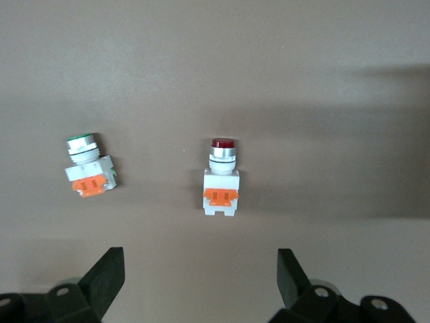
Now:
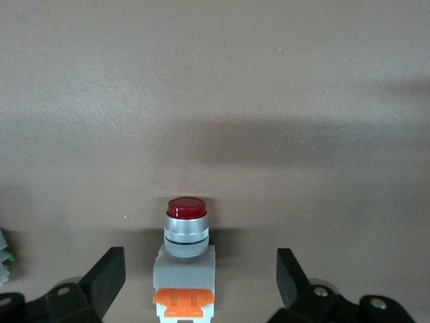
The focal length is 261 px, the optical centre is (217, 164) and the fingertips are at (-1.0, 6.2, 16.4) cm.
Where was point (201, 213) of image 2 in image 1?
[232, 145]
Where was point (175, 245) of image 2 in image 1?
[216, 163]
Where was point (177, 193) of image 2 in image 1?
[216, 136]
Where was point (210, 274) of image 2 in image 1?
[236, 181]
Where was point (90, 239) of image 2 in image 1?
[162, 163]
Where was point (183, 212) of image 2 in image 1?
[222, 144]
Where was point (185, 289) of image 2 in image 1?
[221, 189]
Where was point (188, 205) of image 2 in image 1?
[224, 140]
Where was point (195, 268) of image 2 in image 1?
[228, 177]
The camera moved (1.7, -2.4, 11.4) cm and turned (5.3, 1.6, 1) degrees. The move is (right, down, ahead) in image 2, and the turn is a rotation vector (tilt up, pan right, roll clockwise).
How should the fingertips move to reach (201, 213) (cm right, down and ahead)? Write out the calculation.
In image 1: (232, 145)
Lens distortion: small
Corrected for the turn = (232, 145) rotated by (-5.3, -1.6, -1) degrees = (225, 169)
Disparity in y = 169 − 213 = -44 px
Pixels from centre = 169 − 164 = 5 px
Depth = (focal length × move down − pixels from centre × move ahead) ÷ disparity = (261 × (-2.4) − 5 × 11.4) ÷ (-44) = (-626.4 − 57) ÷ (-44) = -683.4 ÷ (-44) = 15.5 cm
Right of the camera = (x − centre x) × depth ÷ focal length = (201 − 217) × 15.5 ÷ 261 = -1.0 cm
Down from the camera = (y − centre y) × depth ÷ focal length = (213 − 164) × 15.5 ÷ 261 = 2.9 cm
Offset = (right, down, depth) − fingertips = (-1.0, 2.9, 15.5) − (-1.0, 6.2, 16.4) = (0.0, -3.3, -0.9) cm
Between the fingers? no
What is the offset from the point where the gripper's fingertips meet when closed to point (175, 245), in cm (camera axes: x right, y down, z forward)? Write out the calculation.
In image 1: (216, 163)
Lens distortion: small
Corrected for the turn = (216, 163) rotated by (-5.3, -1.6, -1) degrees = (209, 187)
Disparity in y = 187 − 245 = -58 px
Pixels from centre = 187 − 164 = 23 px
Depth = (focal length × move down − pixels from centre × move ahead) ÷ disparity = (261 × (-2.4) − 23 × 11.4) ÷ (-58) = (-626.4 − 262.2) ÷ (-58) = -888.6 ÷ (-58) = 15.3 cm
Right of the camera = (x − centre x) × depth ÷ focal length = (175 − 217) × 15.3 ÷ 261 = -2.5 cm
Down from the camera = (y − centre y) × depth ÷ focal length = (245 − 164) × 15.3 ÷ 261 = 4.7 cm
Offset = (right, down, depth) − fingertips = (-2.5, 4.7, 15.3) − (-1.0, 6.2, 16.4) = (-1.5, -1.5, -1.1) cm
Between the fingers? maybe
